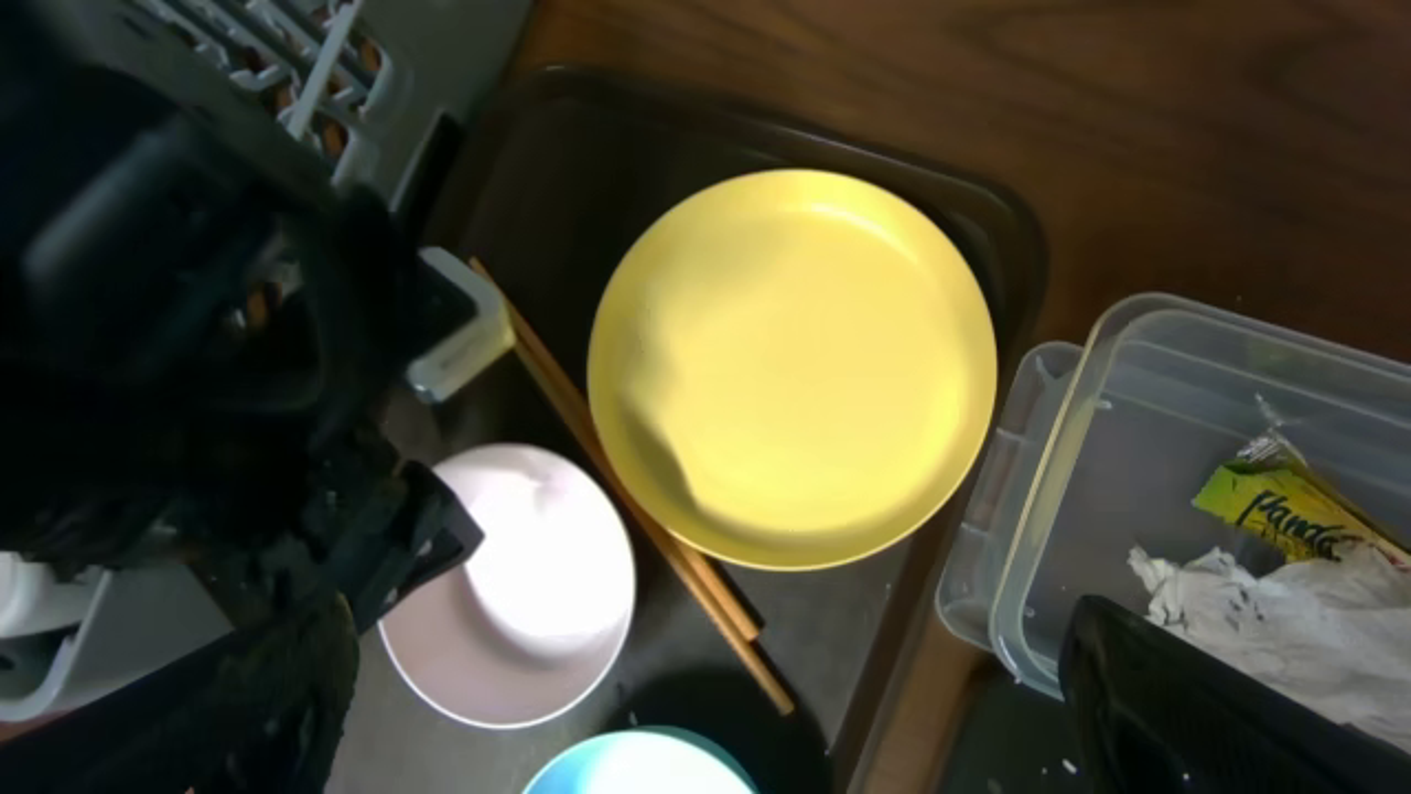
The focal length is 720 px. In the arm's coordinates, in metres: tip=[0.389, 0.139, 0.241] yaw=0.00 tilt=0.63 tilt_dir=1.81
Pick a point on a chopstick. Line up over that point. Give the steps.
Chopstick: at (733, 620)
Going straight down, the gripper lands at: (787, 563)
Gap right in the picture ≈ -0.025 m
Gap up in the picture ≈ -0.026 m
Picture right, in the arm's axes = (cos(yaw), sin(yaw)) = (cos(0.00), sin(0.00)) = (1.000, 0.000)
Picture up, in the arm's axes = (-sin(yaw), cos(yaw)) = (0.000, 1.000)
Move = gap right * picture right + gap up * picture up = -0.025 * (1.000, 0.000) + (-0.026) * (0.000, 1.000) = (-0.025, -0.026) m
Goal = tip + move = (0.389, 0.139) + (-0.025, -0.026) = (0.364, 0.113) m
Distance to move = sqrt((-0.025)^2 + (-0.026)^2) = 0.036 m
Lined up before moving (within 0.02 m)? 0.036 >= 0.02, so no
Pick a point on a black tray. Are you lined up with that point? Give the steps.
Black tray: at (596, 144)
Going straight down, the gripper lands at: (787, 563)
Gap right in the picture ≈ -0.099 m
Gap up in the picture ≈ 0.218 m
Picture right, in the arm's axes = (cos(yaw), sin(yaw)) = (cos(0.00), sin(0.00)) = (1.000, 0.000)
Picture up, in the arm's axes = (-sin(yaw), cos(yaw)) = (0.000, 1.000)
Move = gap right * picture right + gap up * picture up = -0.099 * (1.000, 0.000) + 0.218 * (0.000, 1.000) = (-0.099, 0.218) m
Goal = tip + move = (0.389, 0.139) + (-0.099, 0.218) = (0.290, 0.357) m
Distance to move = sqrt((-0.099)^2 + 0.218^2) = 0.239 m
Lined up (within 0.02 m)? 0.239 >= 0.02, so no
